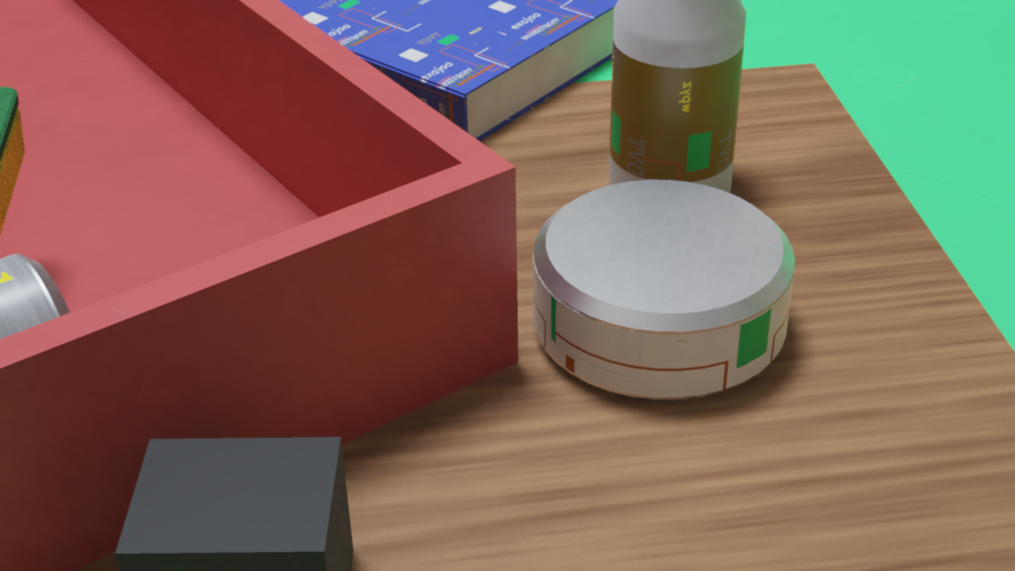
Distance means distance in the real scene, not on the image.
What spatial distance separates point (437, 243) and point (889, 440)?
0.151 m

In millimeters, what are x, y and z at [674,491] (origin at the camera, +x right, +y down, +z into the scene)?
(49, 61, 418)

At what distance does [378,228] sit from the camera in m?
0.403

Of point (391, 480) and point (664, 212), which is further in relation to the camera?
point (664, 212)

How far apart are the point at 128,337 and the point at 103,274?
147 millimetres

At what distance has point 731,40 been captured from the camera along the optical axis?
0.501m

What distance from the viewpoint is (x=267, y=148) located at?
0.553 m

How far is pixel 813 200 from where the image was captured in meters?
0.544

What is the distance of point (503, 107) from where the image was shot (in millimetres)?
593

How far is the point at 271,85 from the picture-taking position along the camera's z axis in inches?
20.72

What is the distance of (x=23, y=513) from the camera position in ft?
1.233

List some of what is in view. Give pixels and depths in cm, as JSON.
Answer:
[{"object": "block", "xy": [239, 507], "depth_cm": 35.4}]

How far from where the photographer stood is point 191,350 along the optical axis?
0.383 m

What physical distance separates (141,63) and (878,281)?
34.2cm

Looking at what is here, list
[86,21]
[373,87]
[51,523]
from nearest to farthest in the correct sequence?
1. [51,523]
2. [373,87]
3. [86,21]

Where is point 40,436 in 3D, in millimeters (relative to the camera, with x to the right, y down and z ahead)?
(-121, 39, 367)

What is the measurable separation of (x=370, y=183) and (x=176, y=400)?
0.125 m

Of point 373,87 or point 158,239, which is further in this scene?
point 158,239
